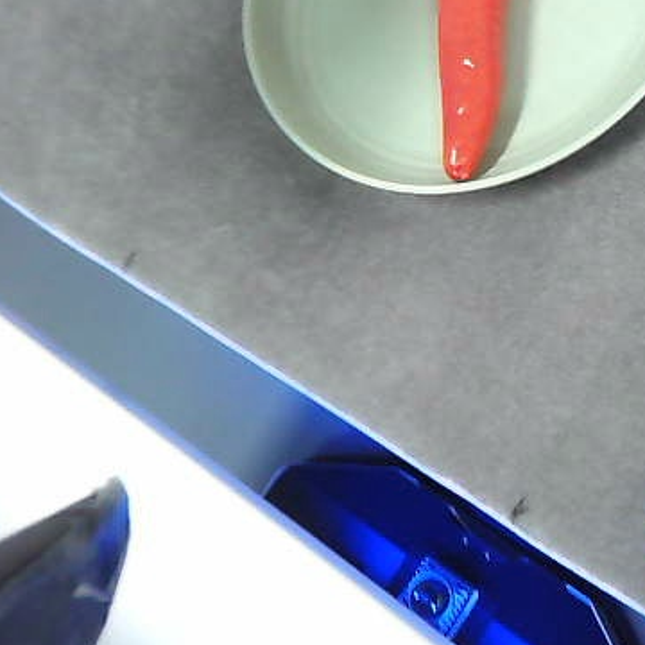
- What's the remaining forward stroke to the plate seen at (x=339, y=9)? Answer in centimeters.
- ~29.9 cm
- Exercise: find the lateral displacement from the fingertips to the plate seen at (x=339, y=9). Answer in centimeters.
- Left 2.8 cm
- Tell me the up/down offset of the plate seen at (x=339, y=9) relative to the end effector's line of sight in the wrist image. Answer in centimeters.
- Up 8.3 cm
